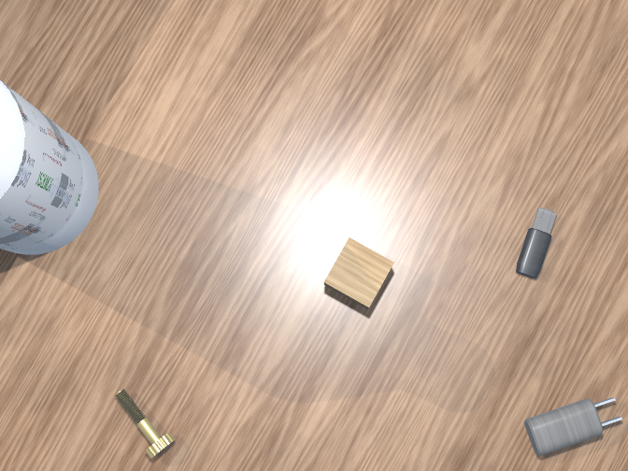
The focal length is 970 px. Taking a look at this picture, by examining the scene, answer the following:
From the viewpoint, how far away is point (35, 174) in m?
0.52

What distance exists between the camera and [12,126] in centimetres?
48.1

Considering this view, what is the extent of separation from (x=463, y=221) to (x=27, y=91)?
0.31 metres

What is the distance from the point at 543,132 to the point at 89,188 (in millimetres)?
302

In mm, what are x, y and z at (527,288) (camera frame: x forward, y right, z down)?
(638, 141, 35)

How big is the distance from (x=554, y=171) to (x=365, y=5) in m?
0.17

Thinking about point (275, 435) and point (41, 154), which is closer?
point (41, 154)

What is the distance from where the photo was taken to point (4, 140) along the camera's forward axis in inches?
18.48

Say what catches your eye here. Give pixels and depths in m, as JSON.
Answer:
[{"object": "block", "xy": [358, 273], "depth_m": 0.609}, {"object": "plug", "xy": [535, 244], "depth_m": 0.629}, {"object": "bolt", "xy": [145, 425], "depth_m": 0.621}]

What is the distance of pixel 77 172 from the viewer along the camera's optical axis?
1.962ft

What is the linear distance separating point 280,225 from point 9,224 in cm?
18.2

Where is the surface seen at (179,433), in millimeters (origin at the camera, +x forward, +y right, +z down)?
(633, -87, 129)

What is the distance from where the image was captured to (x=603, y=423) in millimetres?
614

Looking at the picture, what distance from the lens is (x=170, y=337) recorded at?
64.0 centimetres

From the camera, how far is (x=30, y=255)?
648 mm

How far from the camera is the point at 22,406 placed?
2.091ft

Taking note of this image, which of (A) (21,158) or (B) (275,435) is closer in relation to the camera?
(A) (21,158)
